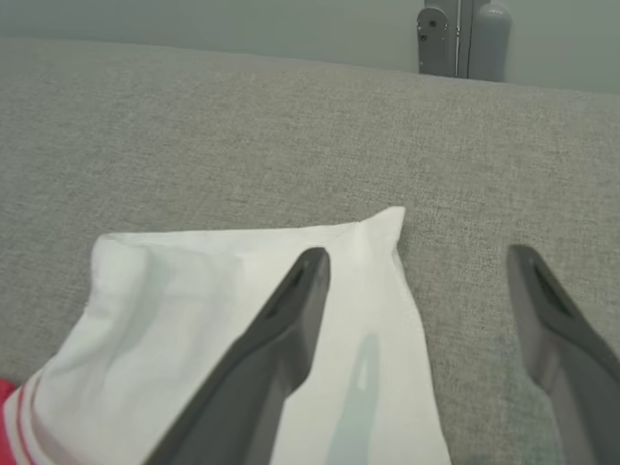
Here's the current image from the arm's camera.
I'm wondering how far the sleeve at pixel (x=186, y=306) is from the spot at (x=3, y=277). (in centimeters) 9.6
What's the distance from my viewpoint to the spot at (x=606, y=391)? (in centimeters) 6.1
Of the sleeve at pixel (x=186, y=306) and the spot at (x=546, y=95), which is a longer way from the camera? spot at (x=546, y=95)
